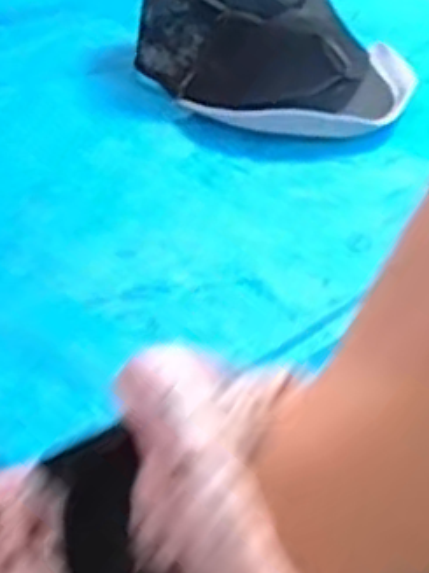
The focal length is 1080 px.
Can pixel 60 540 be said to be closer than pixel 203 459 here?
No

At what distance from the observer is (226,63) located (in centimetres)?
90.7

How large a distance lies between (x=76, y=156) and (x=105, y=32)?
26.4cm

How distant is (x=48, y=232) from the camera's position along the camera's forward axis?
30.61 inches

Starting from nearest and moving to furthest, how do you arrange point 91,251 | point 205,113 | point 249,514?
point 249,514, point 91,251, point 205,113

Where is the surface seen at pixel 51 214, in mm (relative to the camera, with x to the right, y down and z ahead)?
(-121, -53, 794)

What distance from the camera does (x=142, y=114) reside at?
0.91 metres

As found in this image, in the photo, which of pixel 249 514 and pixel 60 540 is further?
pixel 60 540

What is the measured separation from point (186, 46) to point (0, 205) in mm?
234

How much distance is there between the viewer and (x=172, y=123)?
89.2cm

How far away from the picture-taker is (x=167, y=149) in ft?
2.82

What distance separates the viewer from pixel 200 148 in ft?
2.83

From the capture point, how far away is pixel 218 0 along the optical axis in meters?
0.90

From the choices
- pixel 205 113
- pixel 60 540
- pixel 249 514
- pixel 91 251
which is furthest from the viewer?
pixel 205 113

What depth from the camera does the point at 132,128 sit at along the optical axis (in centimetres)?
89.3

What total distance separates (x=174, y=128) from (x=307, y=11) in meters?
0.15

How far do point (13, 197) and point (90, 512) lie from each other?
0.60 metres

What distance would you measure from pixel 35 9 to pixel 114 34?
12.0 centimetres

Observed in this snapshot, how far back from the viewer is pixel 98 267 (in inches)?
29.50

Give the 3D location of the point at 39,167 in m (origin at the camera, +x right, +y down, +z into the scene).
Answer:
(-0.139, -0.095, 0.849)

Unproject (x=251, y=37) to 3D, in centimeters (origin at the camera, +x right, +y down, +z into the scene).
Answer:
(3.1, -20.5, 88.1)

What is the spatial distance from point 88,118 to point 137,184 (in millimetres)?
132
